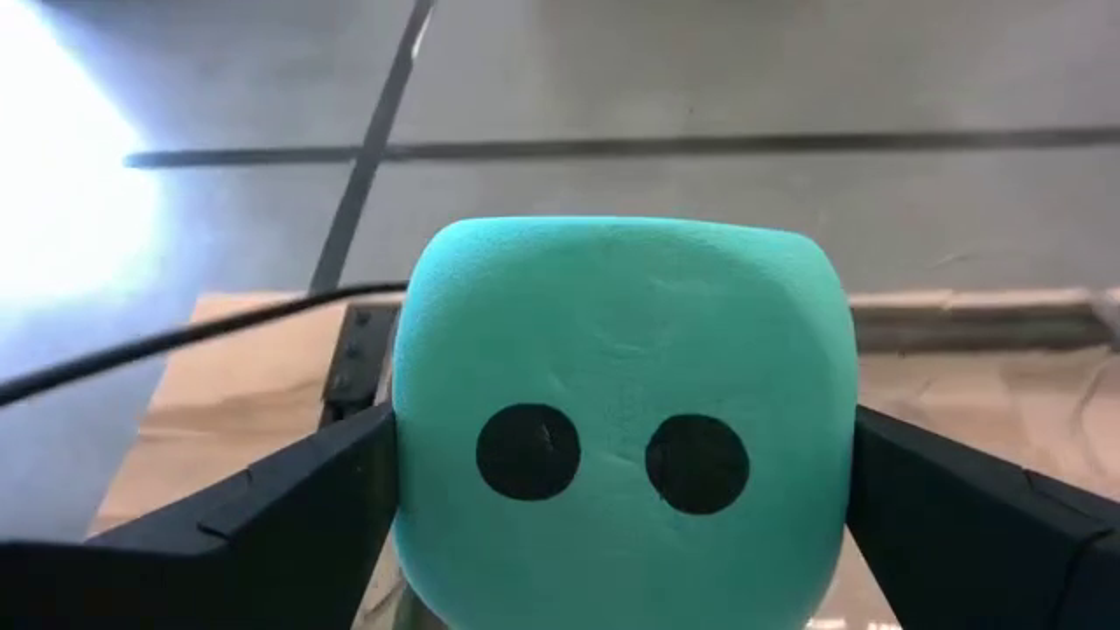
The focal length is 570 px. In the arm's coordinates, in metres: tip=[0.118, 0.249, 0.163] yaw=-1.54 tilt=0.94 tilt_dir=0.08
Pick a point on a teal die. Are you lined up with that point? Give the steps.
Teal die: at (623, 412)
Spot straight below the gripper: (617, 419)
Error right in the picture: about 0.001 m
Error up in the picture: about -0.007 m
Picture right, in the arm's axes = (cos(yaw), sin(yaw)) = (cos(-1.54), sin(-1.54)) = (0.031, -1.000)
Picture up, in the arm's axes = (-sin(yaw), cos(yaw)) = (1.000, 0.031)
Move = error right * picture right + error up * picture up = 0.001 * (0.031, -1.000) + (-0.007) * (1.000, 0.031) = (-0.007, -0.001) m
Target = tip + move = (0.118, 0.249) + (-0.007, -0.001) = (0.111, 0.248) m
Length of the move = sqrt((-0.007)^2 + (-0.001)^2) = 0.007 m
Lined up (within 0.02 m)? 0.007 < 0.02, so yes
